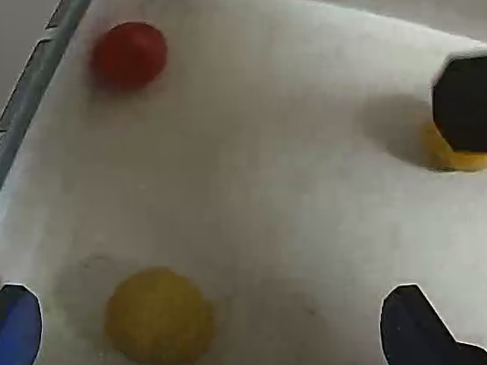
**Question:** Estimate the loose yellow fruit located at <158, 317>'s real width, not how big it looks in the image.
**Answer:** ~2.6 centimetres

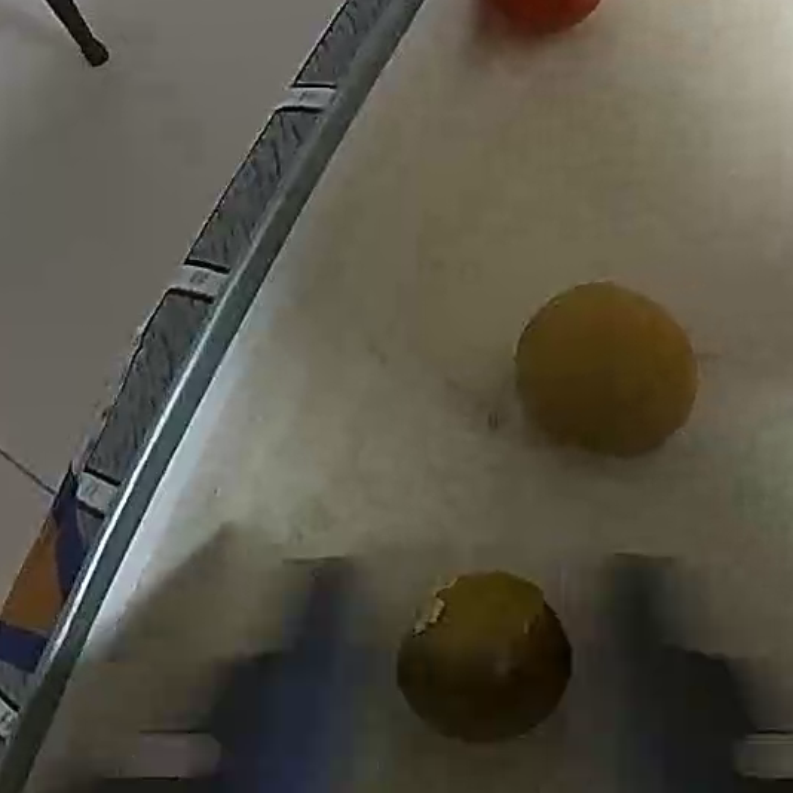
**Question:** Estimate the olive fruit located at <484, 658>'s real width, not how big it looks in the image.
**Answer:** ~2.2 centimetres

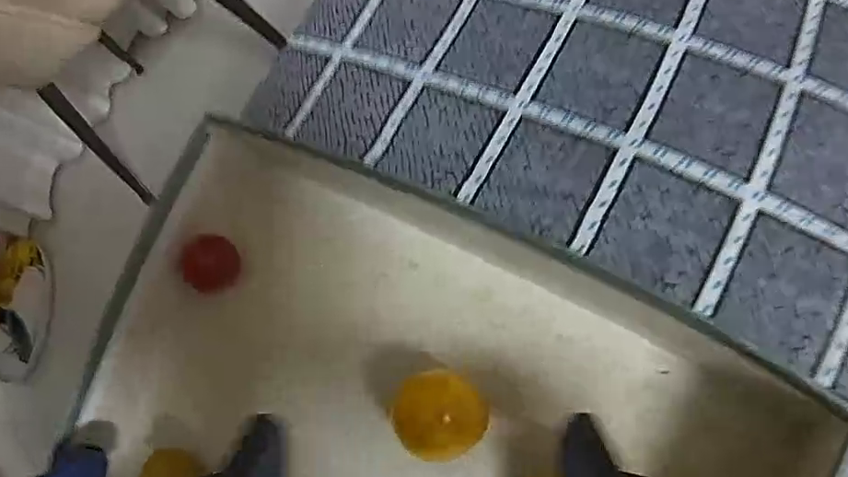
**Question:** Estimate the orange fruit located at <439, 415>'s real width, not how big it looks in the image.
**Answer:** ~2.5 centimetres

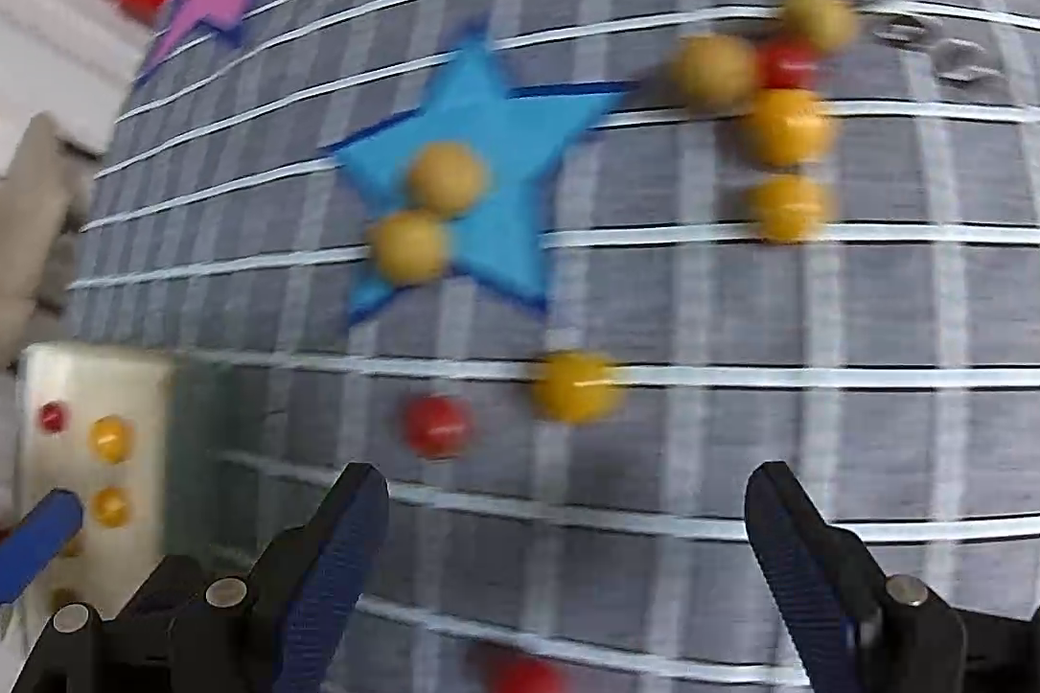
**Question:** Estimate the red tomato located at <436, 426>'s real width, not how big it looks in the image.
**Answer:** ~2.1 centimetres

